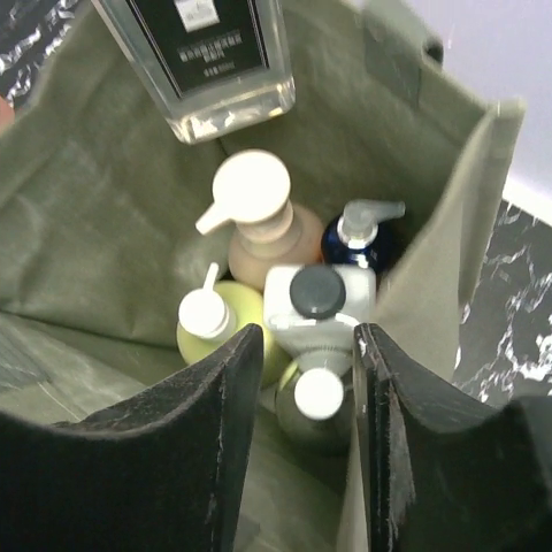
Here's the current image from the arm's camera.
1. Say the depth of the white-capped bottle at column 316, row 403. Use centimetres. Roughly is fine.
27 cm
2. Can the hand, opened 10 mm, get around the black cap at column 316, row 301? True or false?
false
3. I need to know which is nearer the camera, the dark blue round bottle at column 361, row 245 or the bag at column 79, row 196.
the bag
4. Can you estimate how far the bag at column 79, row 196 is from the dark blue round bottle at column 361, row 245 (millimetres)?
178 mm
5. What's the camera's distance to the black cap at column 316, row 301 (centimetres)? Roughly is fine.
28 cm
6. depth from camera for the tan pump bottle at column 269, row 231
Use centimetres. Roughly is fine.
30 cm
